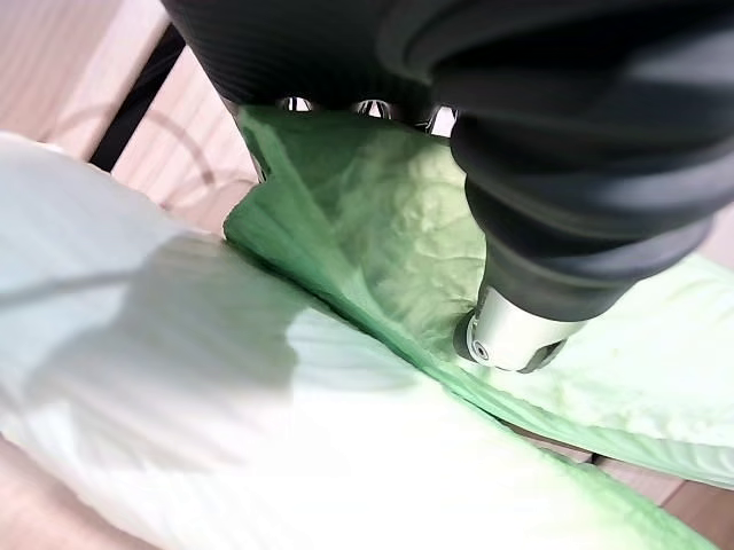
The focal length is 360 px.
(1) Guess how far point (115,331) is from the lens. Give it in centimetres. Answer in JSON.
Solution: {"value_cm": 11.6}
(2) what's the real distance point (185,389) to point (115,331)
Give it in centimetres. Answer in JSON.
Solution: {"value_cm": 3.0}
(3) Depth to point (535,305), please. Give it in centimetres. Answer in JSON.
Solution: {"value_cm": 7.4}
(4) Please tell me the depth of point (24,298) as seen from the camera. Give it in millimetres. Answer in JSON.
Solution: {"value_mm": 113}
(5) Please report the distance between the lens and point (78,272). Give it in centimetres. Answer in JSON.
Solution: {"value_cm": 12.3}
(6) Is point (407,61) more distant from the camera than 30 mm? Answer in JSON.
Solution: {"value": true}
